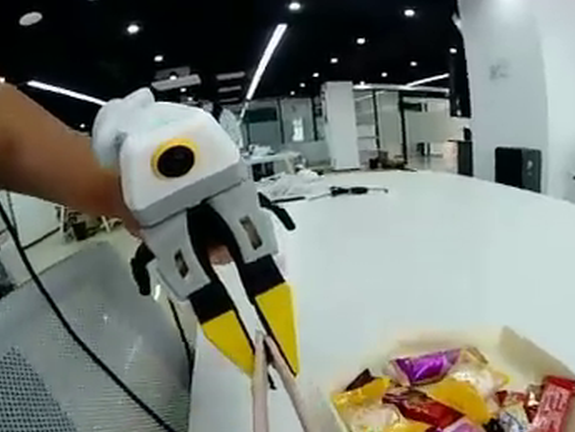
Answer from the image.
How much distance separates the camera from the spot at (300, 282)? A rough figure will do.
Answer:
0.51 m
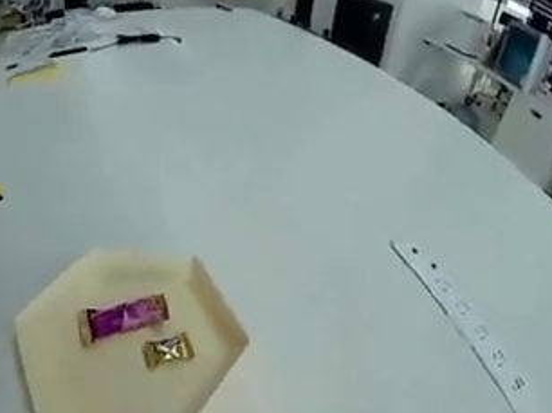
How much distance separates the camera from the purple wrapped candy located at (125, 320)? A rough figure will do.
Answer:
0.32 m
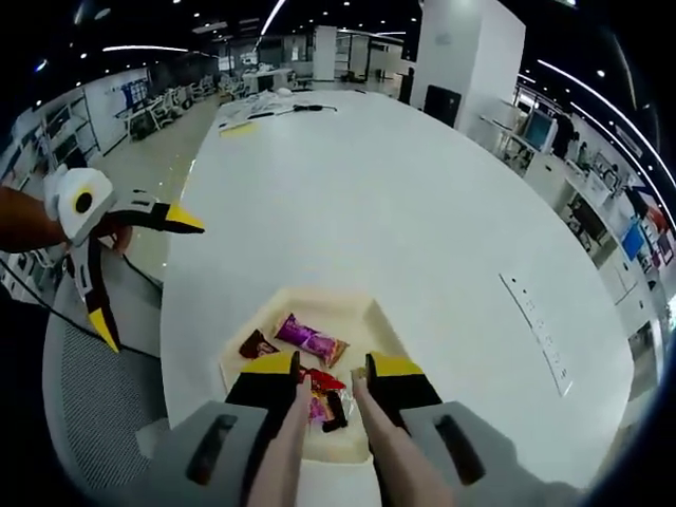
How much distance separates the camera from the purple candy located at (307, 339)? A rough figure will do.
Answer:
0.24 m
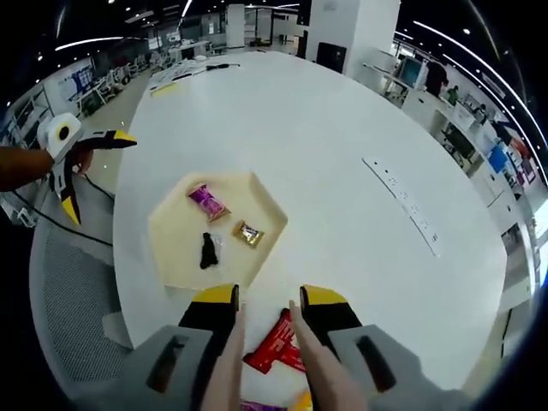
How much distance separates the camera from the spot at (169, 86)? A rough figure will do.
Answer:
0.68 m
